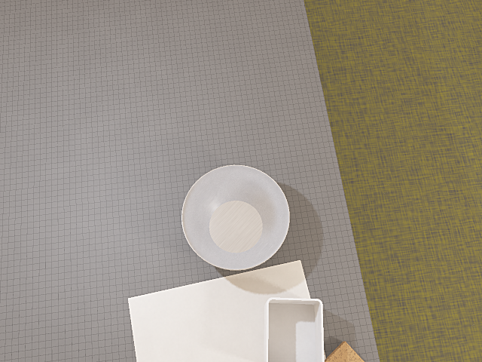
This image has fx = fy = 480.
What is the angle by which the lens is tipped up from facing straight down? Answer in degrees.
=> 19
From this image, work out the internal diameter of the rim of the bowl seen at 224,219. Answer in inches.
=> 8.4
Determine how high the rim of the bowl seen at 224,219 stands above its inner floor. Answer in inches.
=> 3.5
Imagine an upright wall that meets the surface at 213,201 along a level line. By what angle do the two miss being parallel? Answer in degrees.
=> 44
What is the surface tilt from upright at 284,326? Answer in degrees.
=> 90
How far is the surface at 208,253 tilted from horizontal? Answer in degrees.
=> 54
